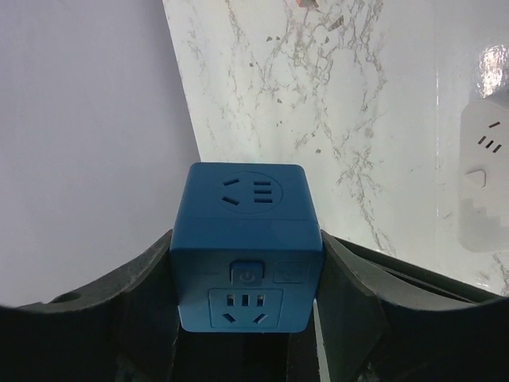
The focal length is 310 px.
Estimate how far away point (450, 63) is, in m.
0.286
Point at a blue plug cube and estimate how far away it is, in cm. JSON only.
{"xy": [246, 251], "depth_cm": 11.4}
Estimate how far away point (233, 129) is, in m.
0.632
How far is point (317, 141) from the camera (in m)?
0.456
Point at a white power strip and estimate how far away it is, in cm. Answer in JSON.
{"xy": [483, 185], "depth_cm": 26.1}
